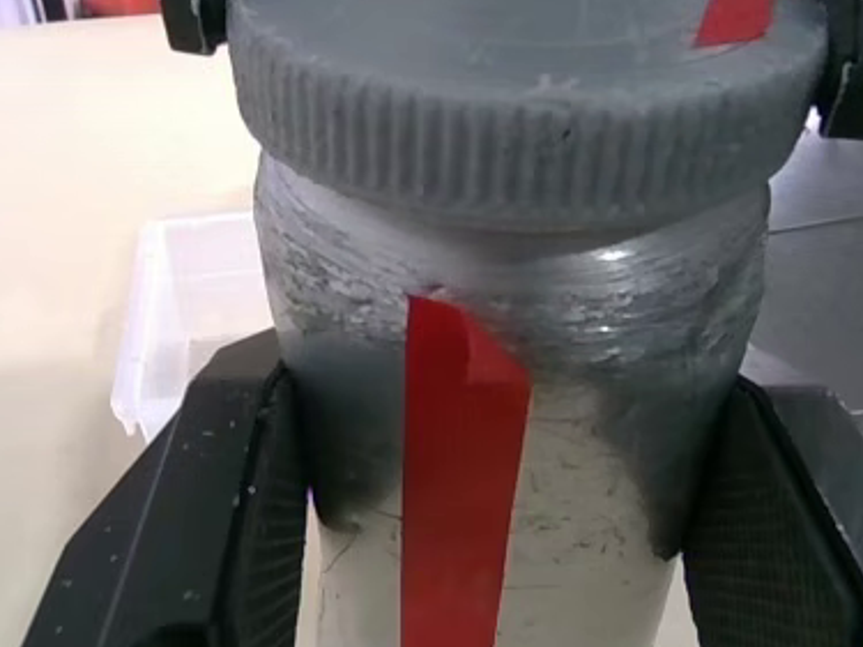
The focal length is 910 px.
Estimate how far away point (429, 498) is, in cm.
7.7
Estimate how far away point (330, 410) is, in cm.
7.9
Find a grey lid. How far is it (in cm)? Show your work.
Position in the image: (472, 54)
Edge pixels: (233, 55), (820, 55)
Size in the image = 820 − 233 = 587 px
Physical size ≈ 4.2 cm
Distance = focal length × physical size / size in the image = 910 × 4.2 / 587 = 6.5 cm
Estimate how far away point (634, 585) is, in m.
0.087
